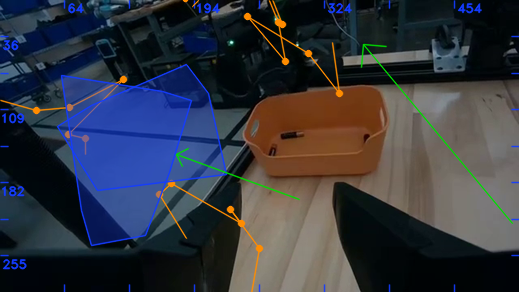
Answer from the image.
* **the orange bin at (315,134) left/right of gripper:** right
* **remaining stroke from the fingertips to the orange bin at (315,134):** 352 millimetres
